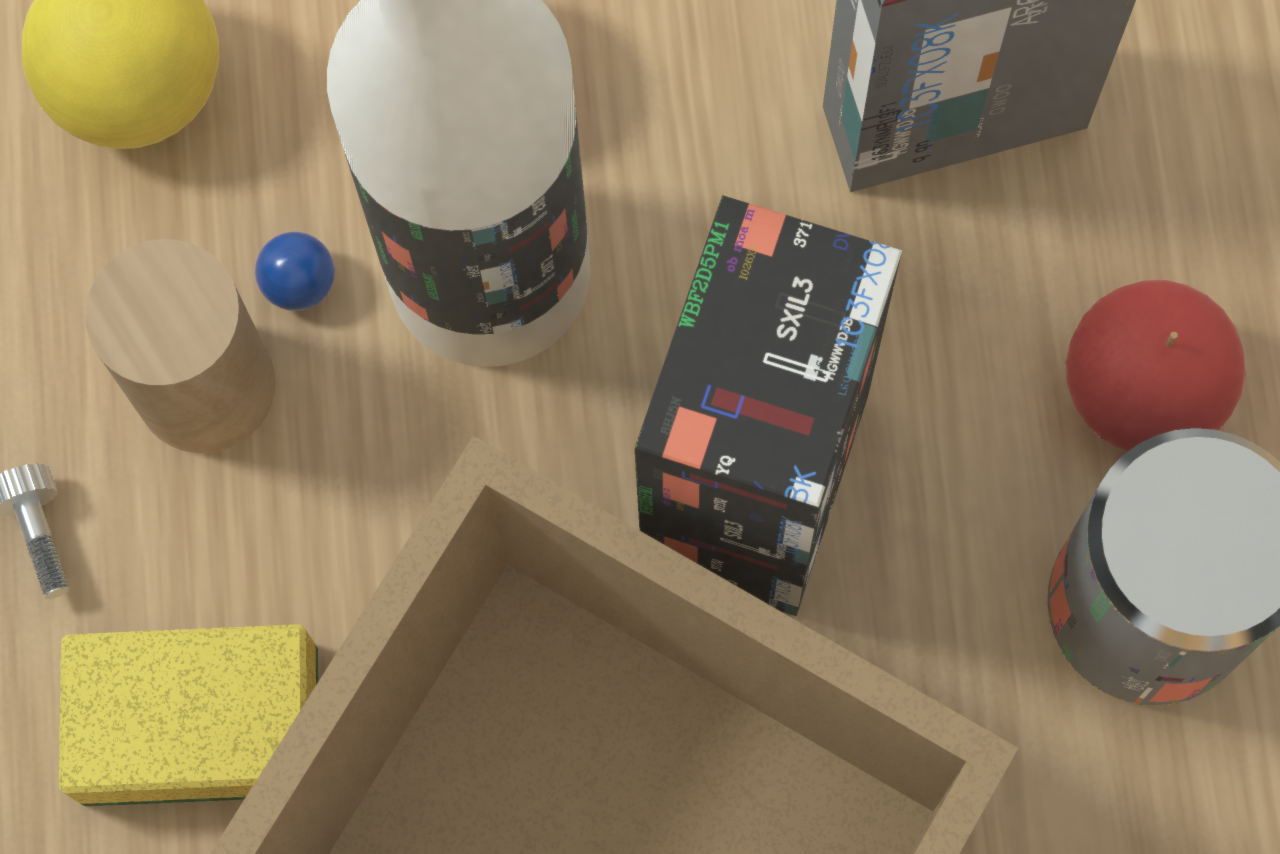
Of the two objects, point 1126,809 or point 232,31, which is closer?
point 1126,809

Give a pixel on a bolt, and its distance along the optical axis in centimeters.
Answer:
[32,521], 99.1 centimeters

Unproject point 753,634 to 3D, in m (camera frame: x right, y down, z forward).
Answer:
(0.036, 0.066, 0.871)

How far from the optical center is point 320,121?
104.9 cm

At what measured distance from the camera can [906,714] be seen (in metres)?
0.863

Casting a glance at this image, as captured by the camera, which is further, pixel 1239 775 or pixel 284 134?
pixel 284 134

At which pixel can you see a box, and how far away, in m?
[762, 397], 0.844 m

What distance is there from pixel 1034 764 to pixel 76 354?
382mm

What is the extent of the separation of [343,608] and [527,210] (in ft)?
0.631

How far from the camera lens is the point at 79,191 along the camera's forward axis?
1.042 meters

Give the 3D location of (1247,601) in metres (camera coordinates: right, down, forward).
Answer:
(0.195, 0.056, 0.882)

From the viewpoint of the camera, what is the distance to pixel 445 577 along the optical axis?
2.967ft

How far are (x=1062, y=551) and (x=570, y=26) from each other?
0.917ft

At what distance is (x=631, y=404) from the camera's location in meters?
1.017

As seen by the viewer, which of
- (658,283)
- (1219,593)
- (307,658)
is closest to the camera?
(1219,593)

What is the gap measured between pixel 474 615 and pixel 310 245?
149 mm

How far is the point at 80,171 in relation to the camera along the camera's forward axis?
3.427 feet

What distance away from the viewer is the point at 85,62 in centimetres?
98.4

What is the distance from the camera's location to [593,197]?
1.039m
